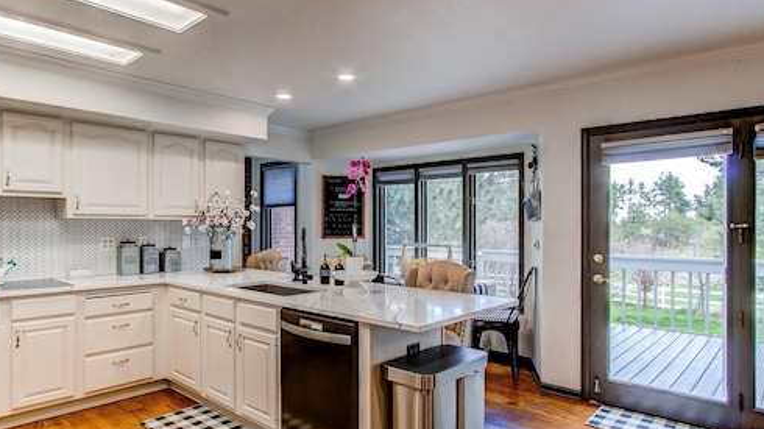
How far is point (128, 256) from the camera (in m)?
4.191
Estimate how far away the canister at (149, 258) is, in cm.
430.1
